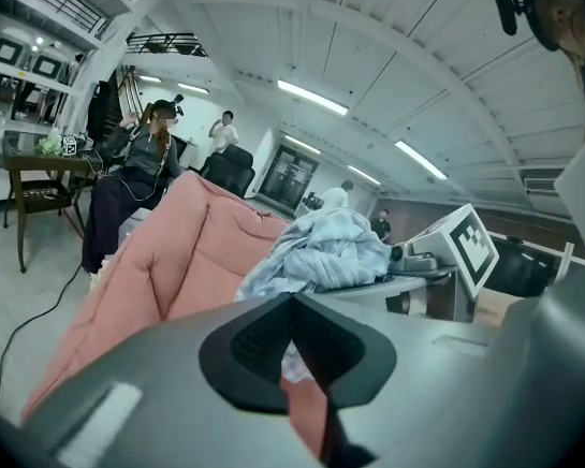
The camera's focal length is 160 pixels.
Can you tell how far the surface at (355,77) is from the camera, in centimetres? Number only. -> 165.7
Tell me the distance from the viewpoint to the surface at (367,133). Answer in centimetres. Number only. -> 283.6
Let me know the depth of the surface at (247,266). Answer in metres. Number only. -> 0.527
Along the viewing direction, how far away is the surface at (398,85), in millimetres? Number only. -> 1415
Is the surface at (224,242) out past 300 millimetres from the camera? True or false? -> True.
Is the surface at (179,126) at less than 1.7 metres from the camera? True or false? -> False.
